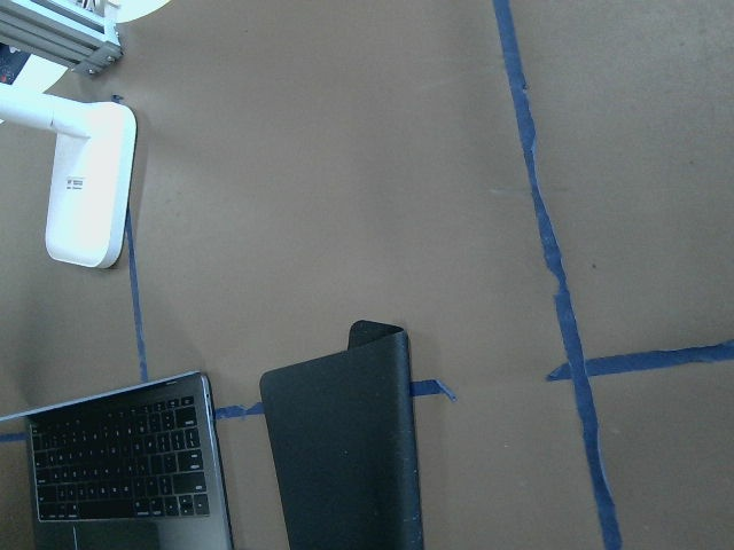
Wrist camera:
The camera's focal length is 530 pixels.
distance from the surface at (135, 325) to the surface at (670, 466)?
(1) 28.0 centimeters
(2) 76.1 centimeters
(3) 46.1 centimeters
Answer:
3
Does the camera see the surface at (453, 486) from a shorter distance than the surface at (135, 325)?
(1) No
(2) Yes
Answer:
2
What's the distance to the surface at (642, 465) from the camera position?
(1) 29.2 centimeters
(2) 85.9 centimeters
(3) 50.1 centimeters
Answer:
1
